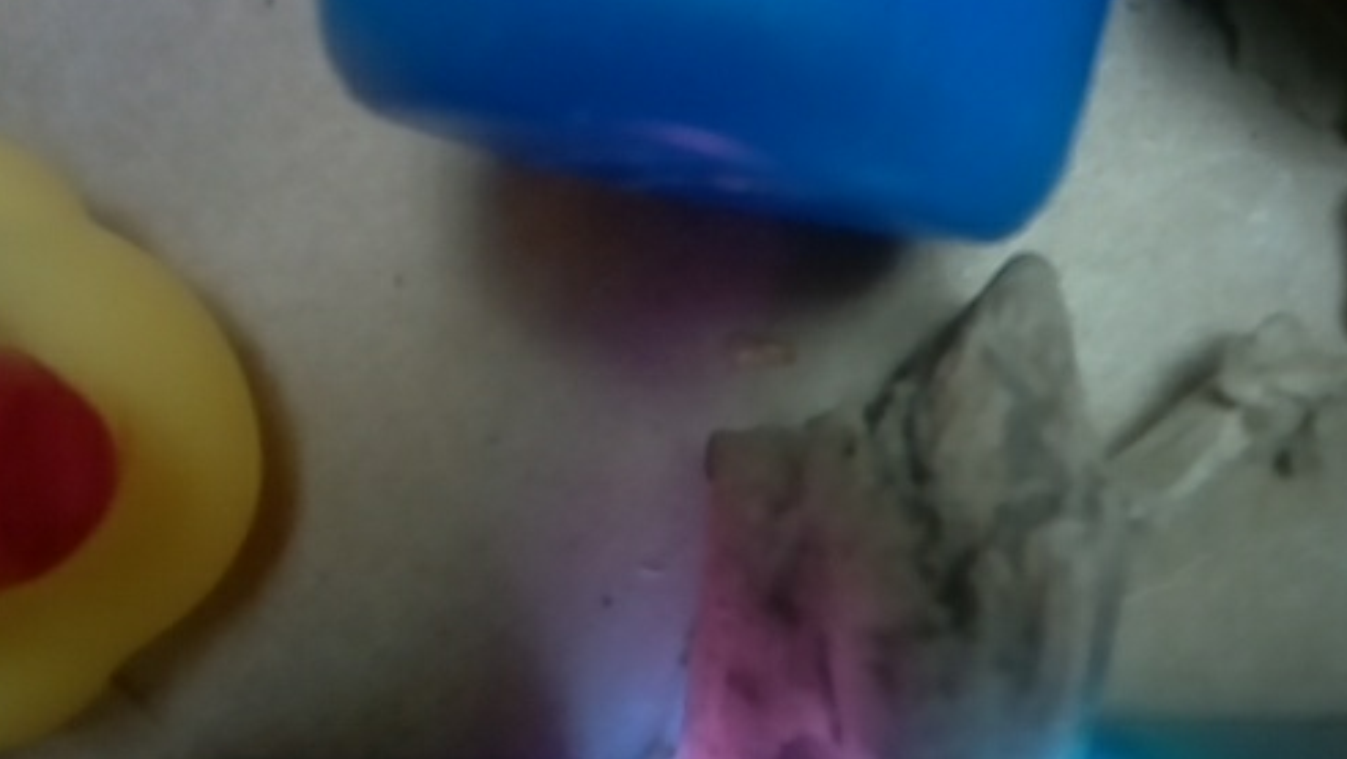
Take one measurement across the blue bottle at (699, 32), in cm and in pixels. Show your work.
Real span: about 2.8 cm
Edge pixels: (324, 32), (1099, 32)
Apparent span = 1099 - 324 = 775 px
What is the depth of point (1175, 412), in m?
0.058
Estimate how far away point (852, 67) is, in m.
0.028
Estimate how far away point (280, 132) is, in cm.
5.3
